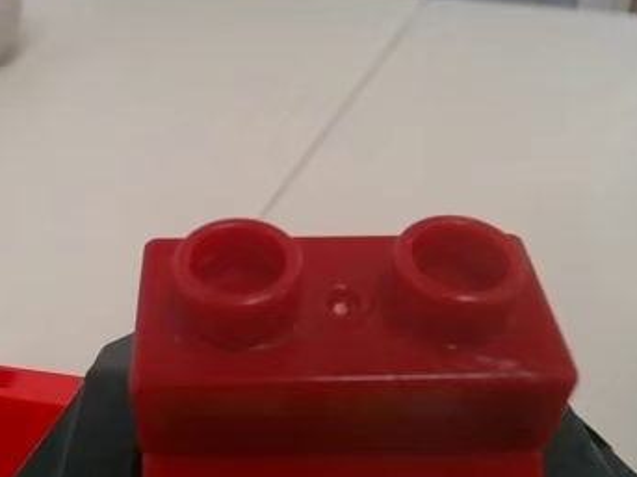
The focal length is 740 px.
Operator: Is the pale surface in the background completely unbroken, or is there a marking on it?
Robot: A thin, darker straight line runs diagonally across it.
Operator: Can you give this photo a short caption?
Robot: Close-up of a red toy brick
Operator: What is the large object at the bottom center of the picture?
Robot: A red toy building block
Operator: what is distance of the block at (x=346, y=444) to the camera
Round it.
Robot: 0.06 meters
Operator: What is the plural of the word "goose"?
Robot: Geese
